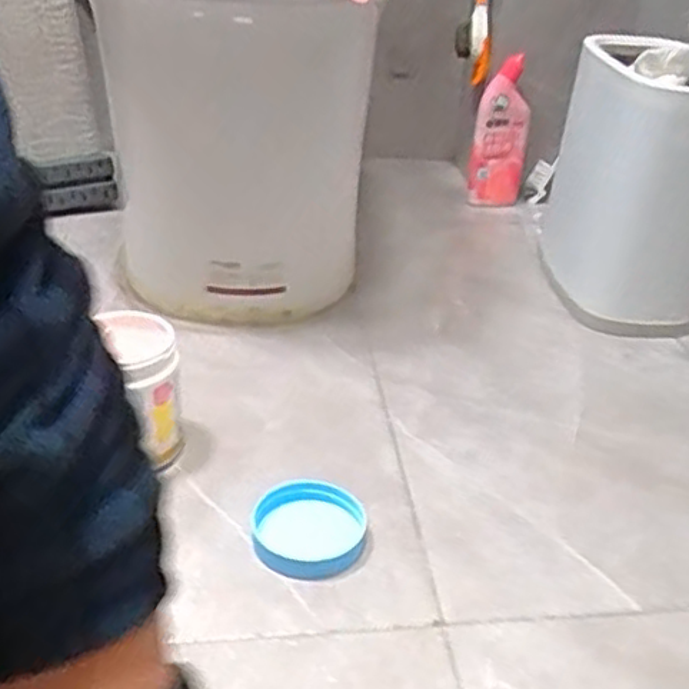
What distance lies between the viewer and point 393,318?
1.00m

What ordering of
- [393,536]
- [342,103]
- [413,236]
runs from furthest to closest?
[413,236], [342,103], [393,536]

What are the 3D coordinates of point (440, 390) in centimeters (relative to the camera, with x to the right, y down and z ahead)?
(10.5, 5.1, 88.9)

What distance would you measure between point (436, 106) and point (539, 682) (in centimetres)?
87.6

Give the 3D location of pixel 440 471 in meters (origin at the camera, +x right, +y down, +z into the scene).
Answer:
(0.091, 0.120, 0.774)

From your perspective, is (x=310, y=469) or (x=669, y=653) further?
(x=310, y=469)

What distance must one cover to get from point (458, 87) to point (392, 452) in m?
0.64

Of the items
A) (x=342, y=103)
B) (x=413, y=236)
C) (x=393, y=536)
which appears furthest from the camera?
(x=413, y=236)

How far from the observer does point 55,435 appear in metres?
0.23

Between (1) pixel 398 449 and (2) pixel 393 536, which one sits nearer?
(2) pixel 393 536

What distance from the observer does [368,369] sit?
3.000 ft

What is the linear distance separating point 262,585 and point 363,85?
0.54m

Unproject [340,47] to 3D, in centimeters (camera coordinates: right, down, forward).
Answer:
(-0.3, -28.0, 78.1)

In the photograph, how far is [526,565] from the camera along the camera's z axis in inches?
26.80

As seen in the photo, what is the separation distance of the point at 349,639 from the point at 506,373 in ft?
1.30

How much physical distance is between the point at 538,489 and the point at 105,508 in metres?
0.57

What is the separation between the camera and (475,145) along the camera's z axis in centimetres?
121.0

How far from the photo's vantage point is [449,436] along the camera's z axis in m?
0.82

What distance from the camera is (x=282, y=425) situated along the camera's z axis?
80.7cm

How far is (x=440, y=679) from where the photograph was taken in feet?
1.92

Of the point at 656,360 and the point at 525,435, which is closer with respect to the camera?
the point at 525,435

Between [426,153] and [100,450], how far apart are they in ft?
3.62

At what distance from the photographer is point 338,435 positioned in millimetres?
797
